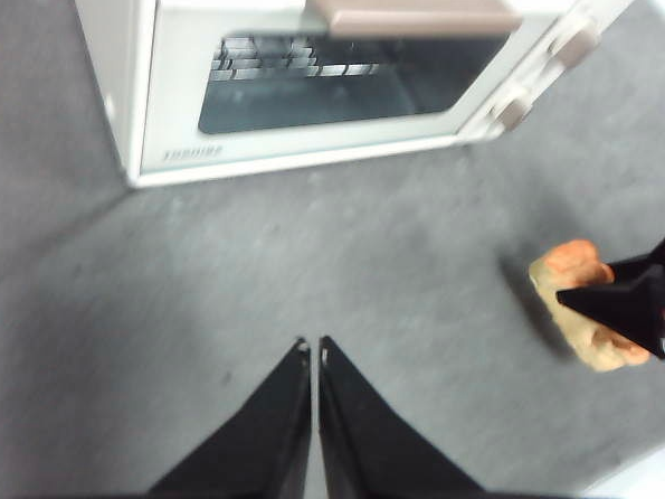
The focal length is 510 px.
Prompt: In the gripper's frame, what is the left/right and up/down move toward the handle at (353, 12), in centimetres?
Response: Right: 1.8 cm; up: 8.4 cm

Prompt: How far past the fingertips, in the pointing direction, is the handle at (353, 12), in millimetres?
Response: 152 mm

